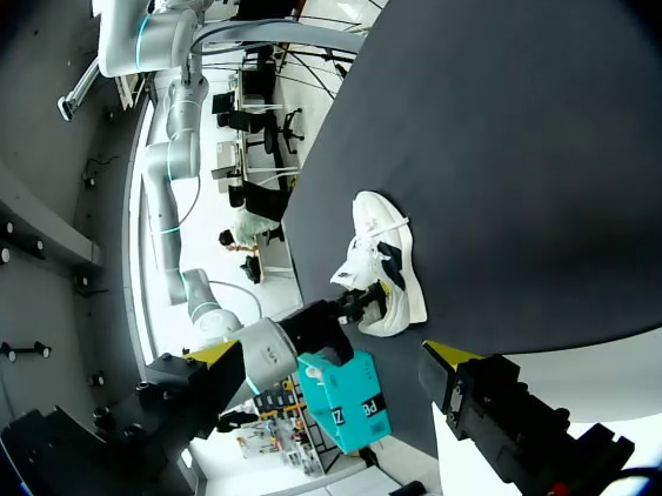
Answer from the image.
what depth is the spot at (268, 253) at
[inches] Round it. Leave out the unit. 124
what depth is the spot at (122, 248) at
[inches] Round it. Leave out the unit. 97
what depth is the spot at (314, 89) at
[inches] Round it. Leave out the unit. 101
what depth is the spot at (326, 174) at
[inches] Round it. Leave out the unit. 29
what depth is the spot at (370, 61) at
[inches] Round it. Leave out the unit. 17
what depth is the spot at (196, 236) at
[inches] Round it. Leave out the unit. 129
